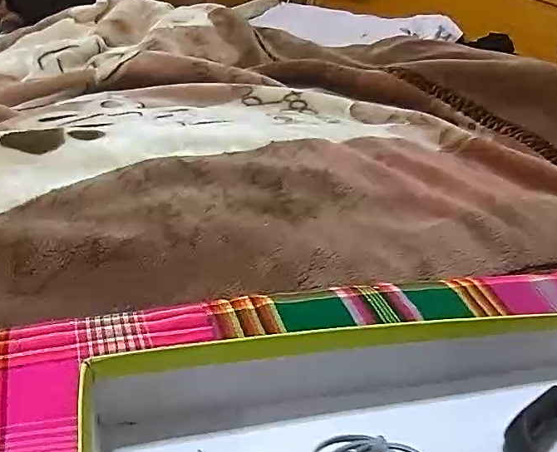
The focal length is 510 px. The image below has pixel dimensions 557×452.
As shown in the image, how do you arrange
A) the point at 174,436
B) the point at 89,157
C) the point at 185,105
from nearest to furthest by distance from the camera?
the point at 174,436 < the point at 89,157 < the point at 185,105

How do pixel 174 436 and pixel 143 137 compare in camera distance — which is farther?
pixel 143 137

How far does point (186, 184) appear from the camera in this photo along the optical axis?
0.496m

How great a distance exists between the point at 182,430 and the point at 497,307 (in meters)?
0.202

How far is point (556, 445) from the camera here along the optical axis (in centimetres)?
19.2

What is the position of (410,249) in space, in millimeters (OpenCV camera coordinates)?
(117, 16, 446)

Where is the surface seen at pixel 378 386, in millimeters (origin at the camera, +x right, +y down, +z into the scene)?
(42, 63, 199)

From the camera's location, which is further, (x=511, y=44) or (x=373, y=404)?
(x=511, y=44)

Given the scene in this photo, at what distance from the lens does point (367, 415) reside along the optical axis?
0.193 metres

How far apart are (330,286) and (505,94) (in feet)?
2.041

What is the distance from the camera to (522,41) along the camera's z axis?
123.3cm

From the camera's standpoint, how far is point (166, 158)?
534 mm

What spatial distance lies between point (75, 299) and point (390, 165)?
1.385 feet

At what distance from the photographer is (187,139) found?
0.593 metres

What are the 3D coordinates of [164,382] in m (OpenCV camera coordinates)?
(-0.040, 0.054, 0.169)

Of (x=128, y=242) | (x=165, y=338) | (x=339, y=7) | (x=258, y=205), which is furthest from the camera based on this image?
(x=339, y=7)

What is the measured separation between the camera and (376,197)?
535mm

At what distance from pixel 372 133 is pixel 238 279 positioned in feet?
1.415

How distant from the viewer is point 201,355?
0.173 m

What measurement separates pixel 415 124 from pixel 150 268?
0.580 meters

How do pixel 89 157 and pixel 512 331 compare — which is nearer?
pixel 512 331

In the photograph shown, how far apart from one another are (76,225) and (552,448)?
0.383m

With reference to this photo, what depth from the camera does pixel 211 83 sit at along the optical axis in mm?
843
